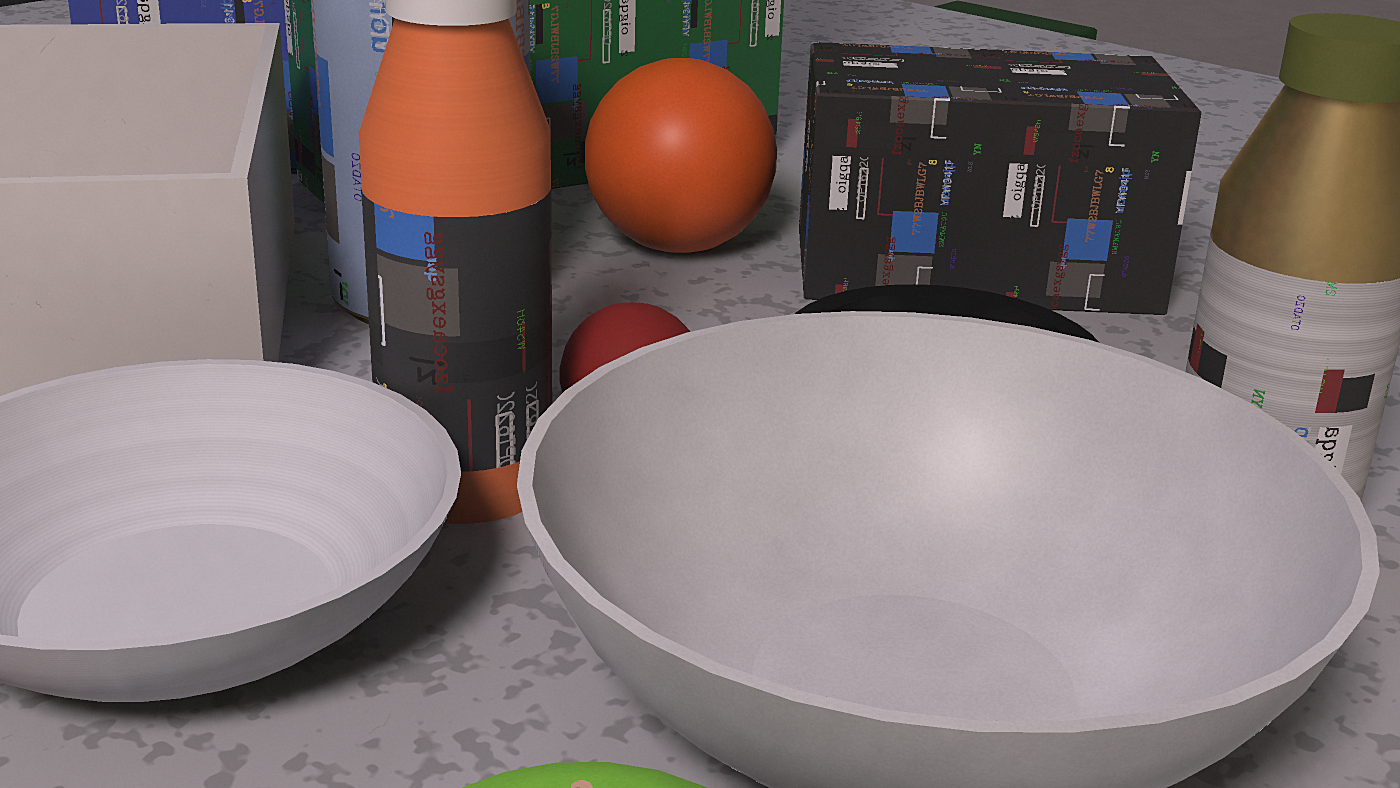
Is the point at (705,378) set back farther from the camera than the point at (1207,76)? Answer: No
Measure how far the bottle at (1313,245) and the point at (1124,754) are from each other. (Unit: centimetres) Use a full sentence. Answer: From the bottle at (1313,245) to the point at (1124,754) it is 15.7 centimeters.
Which one is closer to the lens, the bowl at (205,522) or the point at (1124,754), in this image? Use a full sentence. Answer: Depth-wise, of the bowl at (205,522) and the point at (1124,754), the nearer is the point at (1124,754).
Which object has the greater depth, the point at (1139,19) or the bottle at (1313,245)? Use a full sentence. Answer: For the point at (1139,19) versus the bottle at (1313,245), the deeper object is the point at (1139,19).
How far from the camera would you say the point at (296,94) is? (Unit: centimetres) Use a full sentence. Answer: The z-distance from the camera to the point at (296,94) is 62.6 centimeters.
